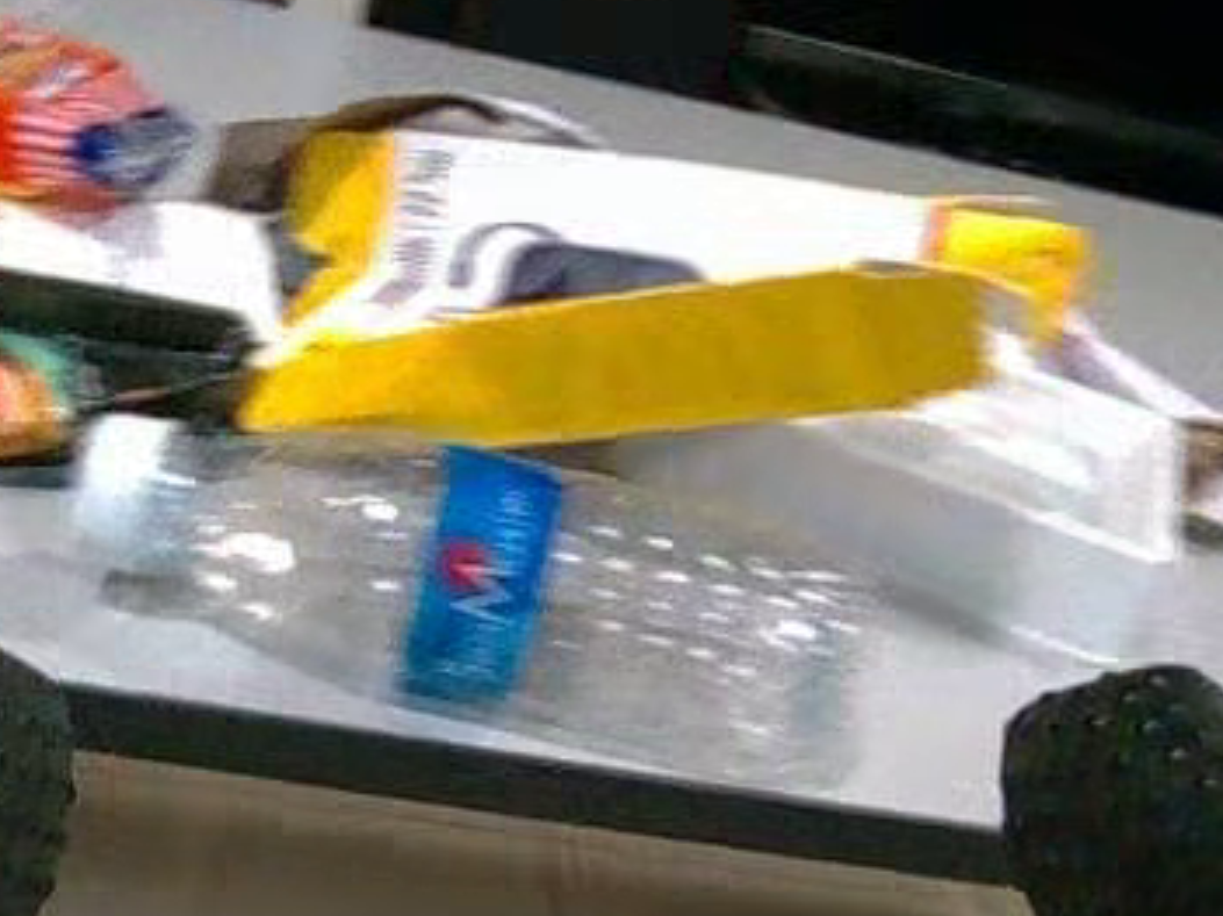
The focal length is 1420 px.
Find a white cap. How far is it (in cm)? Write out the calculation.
Location: (120, 464)
Edges: (114, 570), (130, 414)
Size in the image = √((130 - 114)² + (570 - 414)²) = 157 px
Physical size ≈ 3.1 cm
Distance from the camera = focal length × physical size / size in the image = 1420 × 3.1 / 157 = 28.0 cm
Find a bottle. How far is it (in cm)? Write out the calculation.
Location: (583, 611)
Edges: (75, 483), (849, 676)
Size in the image = √((849 - 75)² + (676 - 483)²) = 798 px
Physical size ≈ 16.6 cm
Distance from the camera = focal length × physical size / size in the image = 1420 × 16.6 / 798 = 29.5 cm
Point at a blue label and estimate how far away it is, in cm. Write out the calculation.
Location: (486, 562)
Edges: (459, 700), (504, 457)
Size in the image = √((504 - 459)² + (700 - 457)²) = 247 px
Physical size ≈ 4.8 cm
Distance from the camera = focal length × physical size / size in the image = 1420 × 4.8 / 247 = 27.6 cm
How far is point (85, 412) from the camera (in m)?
0.318
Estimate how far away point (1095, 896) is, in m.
0.089
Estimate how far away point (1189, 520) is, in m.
0.441
